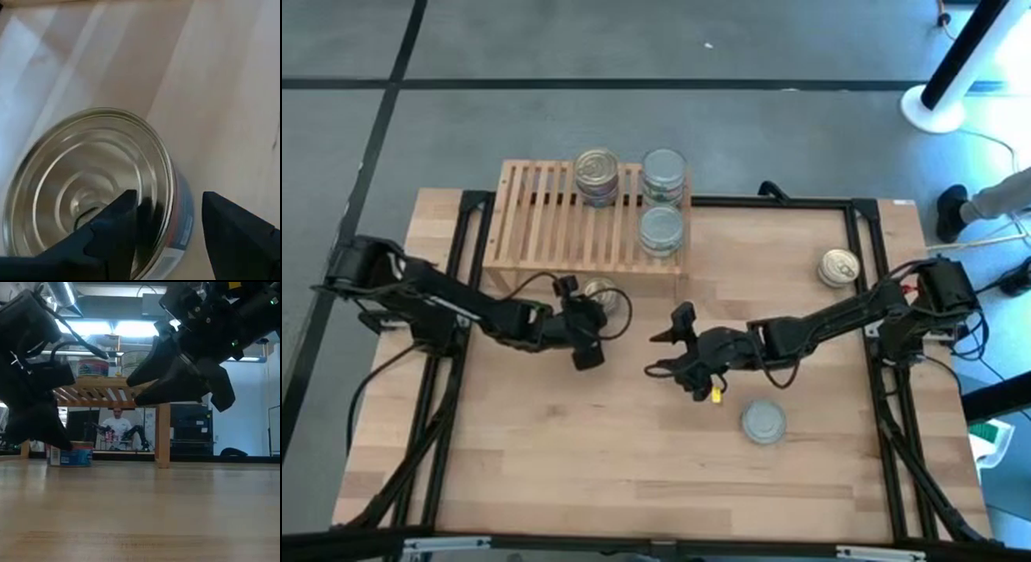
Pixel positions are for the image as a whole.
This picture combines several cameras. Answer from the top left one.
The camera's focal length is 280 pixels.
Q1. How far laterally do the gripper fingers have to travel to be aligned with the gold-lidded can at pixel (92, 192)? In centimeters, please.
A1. 3.1 left

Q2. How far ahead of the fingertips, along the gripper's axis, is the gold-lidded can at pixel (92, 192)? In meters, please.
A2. 0.012

